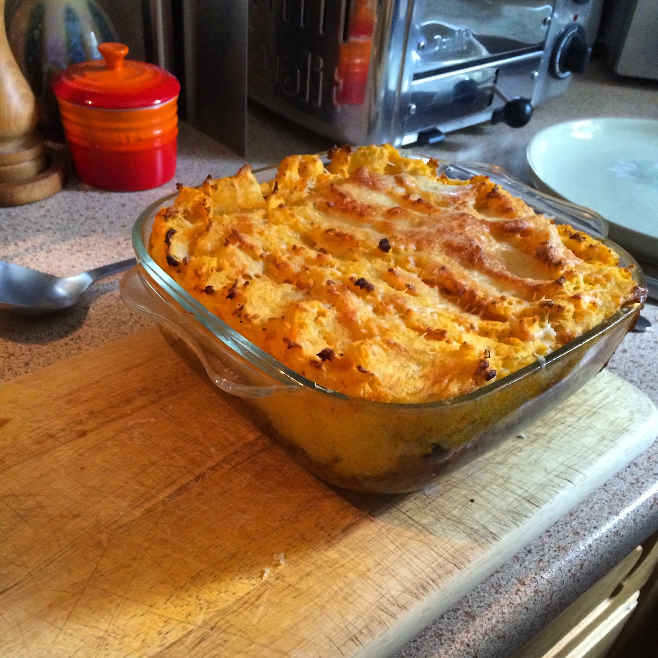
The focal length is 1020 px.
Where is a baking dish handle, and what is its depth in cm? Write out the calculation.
Position in the image: (193, 341)
Opposite edges: (120, 281), (266, 397)
Apparent size = sqrt((266 - 120)**2 + (397 - 281)**2) = 186 px
Real size ~ 9.5 cm
Distance = focal length * real size / apparent size = 1020 * 9.5 / 186 = 52.1 cm
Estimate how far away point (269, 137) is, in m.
0.891
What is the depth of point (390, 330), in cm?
50.9
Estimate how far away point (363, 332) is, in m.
0.508
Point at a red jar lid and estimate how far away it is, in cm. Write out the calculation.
Position in the image: (116, 82)
Opposite edges: (54, 81), (179, 84)
Apparent size = sqrt((179 - 54)**2 + (84 - 81)**2) = 125 px
Real size ~ 8.8 cm
Distance = focal length * real size / apparent size = 1020 * 8.8 / 125 = 71.8 cm
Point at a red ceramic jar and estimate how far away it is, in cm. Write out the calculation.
Position in the image: (120, 120)
Opposite edges: (98, 47), (143, 189)
Apparent size = sqrt((143 - 98)**2 + (189 - 47)**2) = 149 px
Real size ~ 10.7 cm
Distance = focal length * real size / apparent size = 1020 * 10.7 / 149 = 73.2 cm
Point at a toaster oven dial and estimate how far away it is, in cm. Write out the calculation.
Position in the image: (571, 53)
Opposite edges: (561, 77), (580, 26)
Apparent size = sqrt((580 - 561)**2 + (77 - 26)**2) = 54 px
Real size ~ 5.1 cm
Distance = focal length * real size / apparent size = 1020 * 5.1 / 54 = 96.3 cm
